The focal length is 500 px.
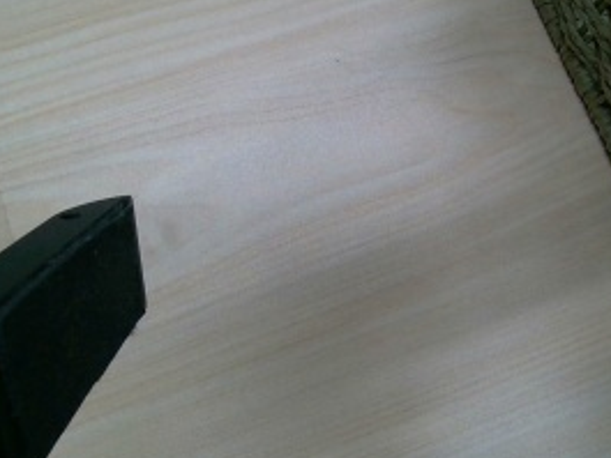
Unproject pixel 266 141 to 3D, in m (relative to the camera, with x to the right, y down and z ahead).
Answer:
(-0.013, -0.030, 0.170)

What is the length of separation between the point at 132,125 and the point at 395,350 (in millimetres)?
115

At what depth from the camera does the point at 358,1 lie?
0.584 feet

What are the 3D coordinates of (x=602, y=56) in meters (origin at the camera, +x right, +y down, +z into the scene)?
(0.093, -0.054, 0.147)

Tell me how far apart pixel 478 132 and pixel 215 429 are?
12.8 cm

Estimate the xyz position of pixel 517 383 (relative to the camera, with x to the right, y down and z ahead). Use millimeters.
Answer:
(66, 48, 151)

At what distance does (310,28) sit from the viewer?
0.177m

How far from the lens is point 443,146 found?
166 millimetres

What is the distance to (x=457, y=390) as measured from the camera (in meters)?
0.152

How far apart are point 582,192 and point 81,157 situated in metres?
0.168

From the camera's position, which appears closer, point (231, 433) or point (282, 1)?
point (231, 433)

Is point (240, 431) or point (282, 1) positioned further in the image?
point (282, 1)

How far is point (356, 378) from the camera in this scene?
155 millimetres

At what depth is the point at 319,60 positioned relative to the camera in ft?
0.572

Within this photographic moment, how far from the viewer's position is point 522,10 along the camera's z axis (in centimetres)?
17.4

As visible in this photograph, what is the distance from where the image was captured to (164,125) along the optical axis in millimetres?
173

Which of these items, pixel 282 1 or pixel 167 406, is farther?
pixel 282 1

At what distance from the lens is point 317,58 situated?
0.573ft

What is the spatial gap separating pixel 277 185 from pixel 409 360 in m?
0.070

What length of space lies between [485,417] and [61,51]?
0.613 feet
